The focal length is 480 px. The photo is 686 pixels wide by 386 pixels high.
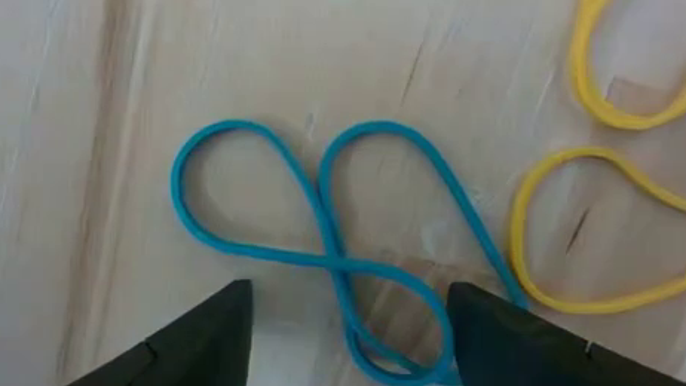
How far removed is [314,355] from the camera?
0.104 metres

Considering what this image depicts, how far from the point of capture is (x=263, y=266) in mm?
99

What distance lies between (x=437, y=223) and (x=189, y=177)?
0.169 ft

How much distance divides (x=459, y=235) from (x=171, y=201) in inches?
2.35

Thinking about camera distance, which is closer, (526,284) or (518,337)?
(518,337)

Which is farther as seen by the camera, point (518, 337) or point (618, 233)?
point (618, 233)

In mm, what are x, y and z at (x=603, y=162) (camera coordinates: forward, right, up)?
(103, 54, 6)

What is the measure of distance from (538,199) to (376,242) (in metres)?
0.035

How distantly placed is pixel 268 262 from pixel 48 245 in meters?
0.045

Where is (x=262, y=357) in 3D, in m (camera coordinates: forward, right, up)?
(0.103, -0.018, -0.036)

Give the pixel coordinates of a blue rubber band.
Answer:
(327, 250)

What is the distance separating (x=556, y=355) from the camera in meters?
0.071

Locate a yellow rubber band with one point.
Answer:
[615, 183]

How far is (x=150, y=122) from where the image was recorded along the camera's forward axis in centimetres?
9.2

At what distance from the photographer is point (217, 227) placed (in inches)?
3.80

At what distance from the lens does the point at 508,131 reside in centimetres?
10.0

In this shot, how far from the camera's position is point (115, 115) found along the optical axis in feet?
0.297

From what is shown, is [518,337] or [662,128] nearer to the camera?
[518,337]

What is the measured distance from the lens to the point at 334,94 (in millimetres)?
95
